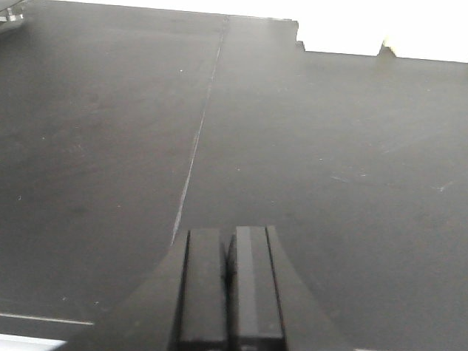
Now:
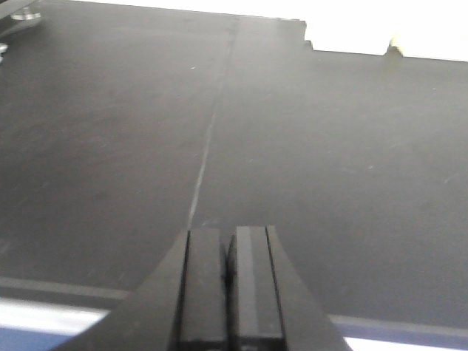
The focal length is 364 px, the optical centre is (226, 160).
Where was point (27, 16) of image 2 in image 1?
[10, 17]
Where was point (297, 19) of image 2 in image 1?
[289, 19]
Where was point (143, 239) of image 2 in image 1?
[123, 257]
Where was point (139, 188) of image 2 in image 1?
[120, 201]
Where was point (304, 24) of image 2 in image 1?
[297, 24]
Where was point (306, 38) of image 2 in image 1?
[298, 38]
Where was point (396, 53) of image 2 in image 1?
[389, 53]
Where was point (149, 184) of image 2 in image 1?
[131, 196]
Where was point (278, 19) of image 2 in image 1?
[269, 19]
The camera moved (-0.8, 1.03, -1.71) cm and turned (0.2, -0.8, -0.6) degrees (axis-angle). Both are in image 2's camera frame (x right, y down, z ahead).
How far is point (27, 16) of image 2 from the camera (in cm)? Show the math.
In image 1: (10, 17)
Lens distortion: small
Without the rotation = (10, 17) rotated by (-0.2, 0.8, 0.6) degrees = (19, 17)
Parallax in x = 19 - 27 = -8 px, too small to triangulate
Depth ≈ 70.8 cm
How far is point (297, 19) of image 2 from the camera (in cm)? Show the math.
In image 1: (289, 19)
Lens distortion: small
Without the rotation = (289, 19) rotated by (-0.2, 0.8, 0.6) degrees = (296, 21)
Parallax in y = 21 - 19 = 2 px, too small to triangulate
Depth ≈ 83.1 cm
